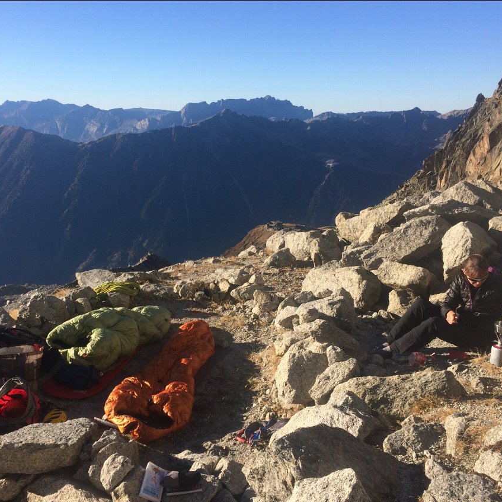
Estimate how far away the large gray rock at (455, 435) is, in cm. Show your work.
Endpoints: (464, 413), (445, 454)
Physical size ≈ 33.2 cm
Size in pixels = √((464 - 445)² + (454 - 413)²) = 45 px
Focal length ≈ 400 px
Depth = focal length × physical size / size in pixels = 400 × 33.2 / 45 = 295.1 cm
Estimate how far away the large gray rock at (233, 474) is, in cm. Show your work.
Endpoints: (217, 462), (246, 487)
Physical size ≈ 31.6 cm
Size in pixels = √((246 - 217)² + (487 - 462)²) = 38 px
Depth = focal length × physical size / size in pixels = 400 × 31.6 / 38 = 332.6 cm
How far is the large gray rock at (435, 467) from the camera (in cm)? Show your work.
Endpoints: (427, 458), (446, 474)
Physical size ≈ 17.1 cm
Size in pixels = √((446 - 427)² + (474 - 458)²) = 25 px
Depth = focal length × physical size / size in pixels = 400 × 17.1 / 25 = 273.6 cm
